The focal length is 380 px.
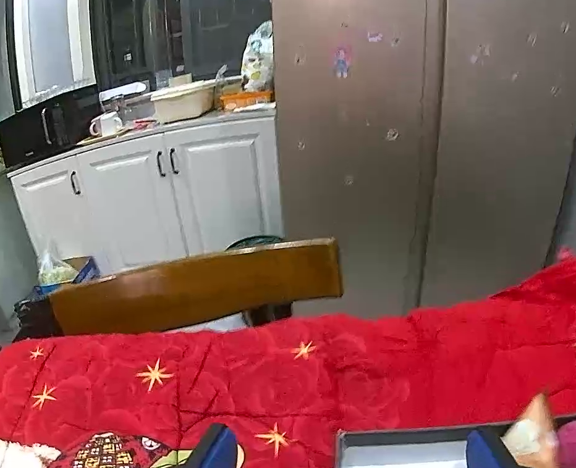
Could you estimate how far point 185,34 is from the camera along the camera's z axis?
165.5 centimetres

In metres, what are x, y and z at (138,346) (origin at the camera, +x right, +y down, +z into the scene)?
(-0.145, 0.098, 0.330)

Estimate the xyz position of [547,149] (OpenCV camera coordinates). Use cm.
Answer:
(74.7, -30.3, 93.0)

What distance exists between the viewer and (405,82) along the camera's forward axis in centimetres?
91.5

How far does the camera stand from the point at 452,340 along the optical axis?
11.56 inches

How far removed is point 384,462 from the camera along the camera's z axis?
189mm

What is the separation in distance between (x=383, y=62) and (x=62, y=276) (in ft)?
5.177

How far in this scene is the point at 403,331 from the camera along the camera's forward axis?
0.310 m

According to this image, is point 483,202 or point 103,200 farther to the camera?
point 103,200

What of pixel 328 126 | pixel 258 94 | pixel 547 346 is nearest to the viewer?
pixel 547 346

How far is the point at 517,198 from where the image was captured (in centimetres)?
101.2

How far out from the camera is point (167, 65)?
173.8cm

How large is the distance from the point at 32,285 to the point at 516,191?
2246mm

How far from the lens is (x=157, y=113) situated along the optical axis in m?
1.475

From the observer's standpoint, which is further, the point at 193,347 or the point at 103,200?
the point at 103,200

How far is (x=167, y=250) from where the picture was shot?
1670mm

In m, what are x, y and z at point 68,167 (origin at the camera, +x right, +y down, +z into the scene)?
(-0.974, -0.348, 1.471)

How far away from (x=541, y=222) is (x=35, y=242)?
2.200 meters

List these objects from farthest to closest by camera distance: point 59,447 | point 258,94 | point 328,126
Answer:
point 258,94, point 328,126, point 59,447

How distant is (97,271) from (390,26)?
1.610 m

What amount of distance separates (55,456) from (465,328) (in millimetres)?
371

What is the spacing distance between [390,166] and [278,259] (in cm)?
68.4

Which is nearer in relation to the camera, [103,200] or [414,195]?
[414,195]
